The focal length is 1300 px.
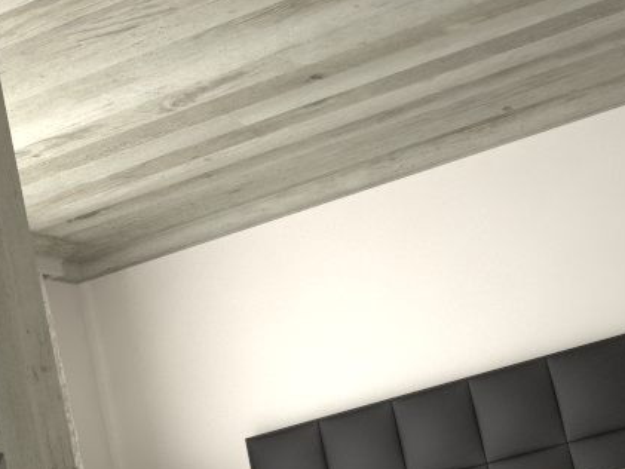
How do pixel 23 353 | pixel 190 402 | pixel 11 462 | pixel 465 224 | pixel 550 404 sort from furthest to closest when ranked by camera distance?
pixel 190 402 > pixel 465 224 > pixel 550 404 > pixel 23 353 > pixel 11 462

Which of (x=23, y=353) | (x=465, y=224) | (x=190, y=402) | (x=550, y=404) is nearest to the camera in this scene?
(x=23, y=353)

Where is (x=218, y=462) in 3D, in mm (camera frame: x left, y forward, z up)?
(480, 6717, -1177)

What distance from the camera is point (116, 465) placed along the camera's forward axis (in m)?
6.94

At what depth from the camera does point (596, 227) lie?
20.1ft

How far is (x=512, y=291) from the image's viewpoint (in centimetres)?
624

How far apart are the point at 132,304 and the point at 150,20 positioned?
297cm

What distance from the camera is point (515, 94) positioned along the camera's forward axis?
5.93 meters

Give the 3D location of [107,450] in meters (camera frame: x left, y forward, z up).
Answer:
(1.08, 6.95, -1.15)

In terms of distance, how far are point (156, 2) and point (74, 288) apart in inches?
128

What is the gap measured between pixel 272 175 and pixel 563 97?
1.45 metres

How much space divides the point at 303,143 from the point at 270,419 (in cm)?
154

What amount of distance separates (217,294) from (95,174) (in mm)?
1340

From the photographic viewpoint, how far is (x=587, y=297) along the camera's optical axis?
20.0 feet

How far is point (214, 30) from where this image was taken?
14.7 ft

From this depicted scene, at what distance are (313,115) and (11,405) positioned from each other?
160 inches

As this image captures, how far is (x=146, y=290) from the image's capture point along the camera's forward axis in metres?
7.01

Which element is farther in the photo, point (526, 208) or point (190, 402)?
point (190, 402)

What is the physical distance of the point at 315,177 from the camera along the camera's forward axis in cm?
654

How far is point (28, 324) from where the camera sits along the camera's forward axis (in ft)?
5.98

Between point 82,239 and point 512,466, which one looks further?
point 82,239

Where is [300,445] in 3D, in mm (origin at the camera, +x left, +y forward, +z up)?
(57, 6423, -1049)

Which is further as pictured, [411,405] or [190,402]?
[190,402]
